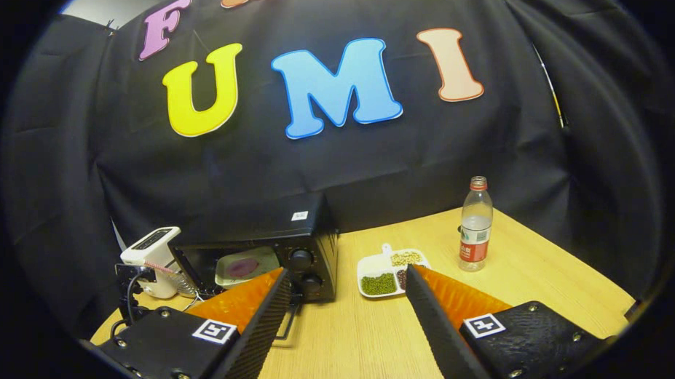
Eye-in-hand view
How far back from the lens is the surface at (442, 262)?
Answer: about 460 millimetres
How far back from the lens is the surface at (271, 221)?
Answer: about 447 millimetres
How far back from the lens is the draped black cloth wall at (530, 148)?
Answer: about 584 millimetres
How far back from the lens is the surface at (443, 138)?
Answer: about 609 millimetres
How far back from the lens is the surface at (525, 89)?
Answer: about 533 millimetres
